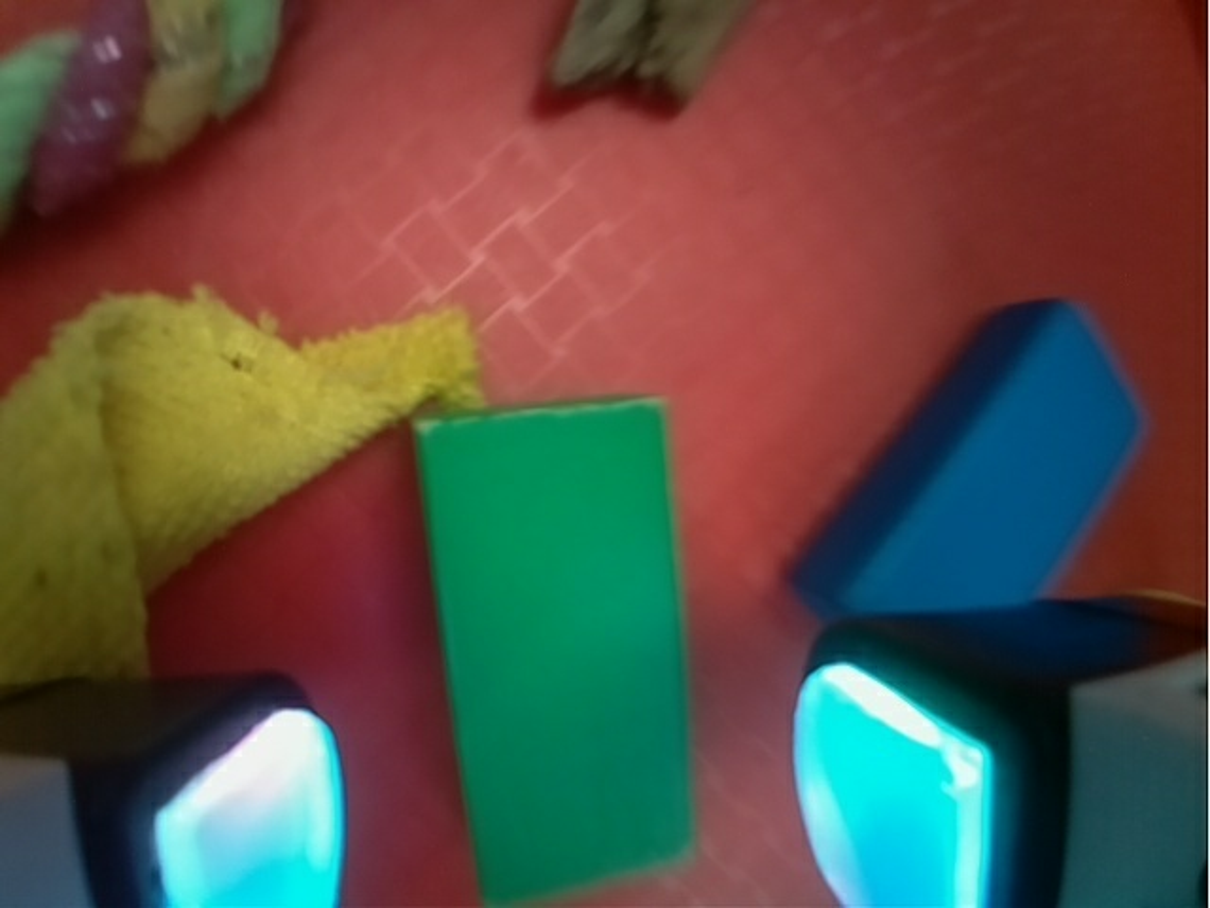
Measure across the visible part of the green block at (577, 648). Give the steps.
Actual size ≈ 2.9 cm
Opposite edges: (447, 661), (684, 639)
Size in pixels = sqrt((684 - 447)^2 + (661 - 639)^2) = 238 px
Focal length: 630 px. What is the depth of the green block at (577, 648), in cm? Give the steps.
Depth = focal length * actual size / size in pixels = 630 * 2.9 / 238 = 7.7 cm
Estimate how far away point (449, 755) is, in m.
0.083
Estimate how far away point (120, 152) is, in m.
0.062
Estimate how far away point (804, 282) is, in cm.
9.3
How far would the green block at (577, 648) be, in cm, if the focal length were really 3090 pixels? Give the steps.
Depth = focal length * actual size / size in pixels = 3090 * 2.9 / 238 = 37.7 cm
